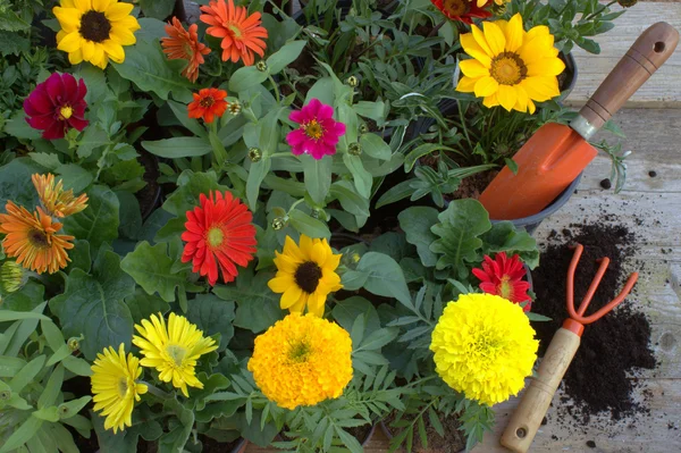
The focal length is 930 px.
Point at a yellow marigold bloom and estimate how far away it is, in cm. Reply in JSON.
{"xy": [484, 347], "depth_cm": 65.7}
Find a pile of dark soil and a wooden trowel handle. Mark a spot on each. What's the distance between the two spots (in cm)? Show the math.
Pile of dark soil: at (603, 336), depth ≈ 87.7 cm
Wooden trowel handle: at (631, 73), depth ≈ 73.2 cm
Gap across the image ≈ 22.6 cm
Depth gap = 87.7 − 73.2 = 14.5 cm
Distance = √(gap across the image² + depth gap²) = √(22.6² + 14.5²) = 26.9 cm
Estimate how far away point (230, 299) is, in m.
0.755
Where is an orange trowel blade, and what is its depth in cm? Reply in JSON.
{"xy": [538, 173], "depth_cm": 79.5}
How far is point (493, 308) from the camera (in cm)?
66.7
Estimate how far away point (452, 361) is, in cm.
65.9
